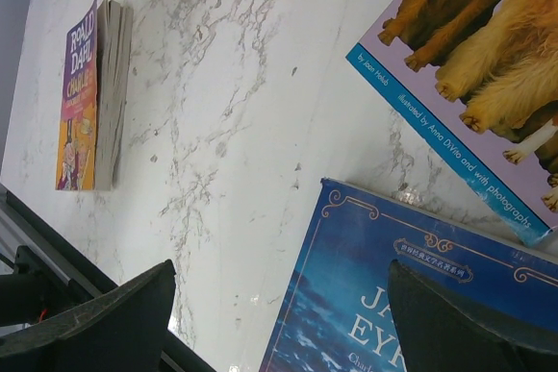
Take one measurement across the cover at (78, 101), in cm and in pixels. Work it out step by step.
Real size ≈ 19.6 cm
Endpoints: (74, 189), (83, 16)
Size in pixels = √((83 − 74)² + (189 − 16)²) = 173 px
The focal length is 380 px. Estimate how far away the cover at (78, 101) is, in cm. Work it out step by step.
Distance from the camera = focal length × real size / size in pixels = 380 × 19.6 / 173 = 43.1 cm
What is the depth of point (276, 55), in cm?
27.7
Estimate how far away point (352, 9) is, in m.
0.240
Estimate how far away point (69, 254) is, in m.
0.480
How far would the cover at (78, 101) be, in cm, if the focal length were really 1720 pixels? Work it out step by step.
Distance from the camera = focal length × real size / size in pixels = 1720 × 19.6 / 173 = 194.9 cm
